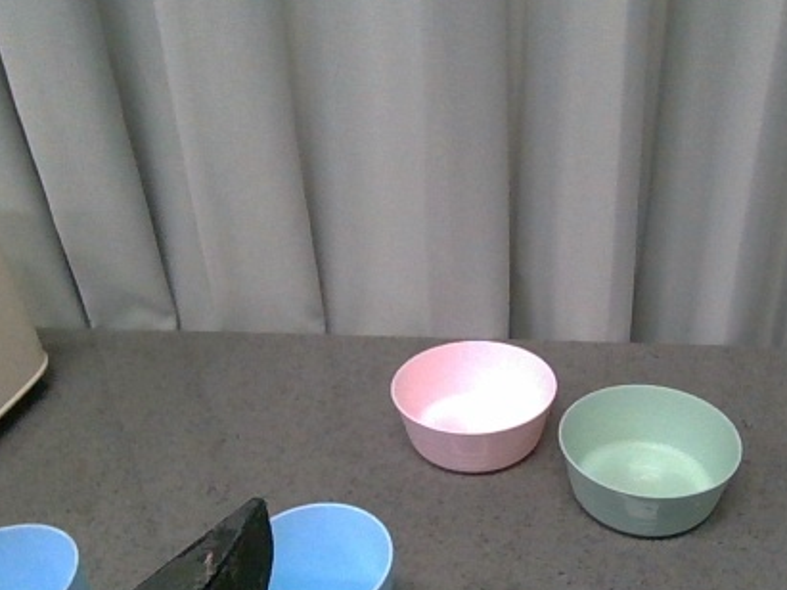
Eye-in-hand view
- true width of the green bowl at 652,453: 0.115m
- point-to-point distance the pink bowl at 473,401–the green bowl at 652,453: 0.148m
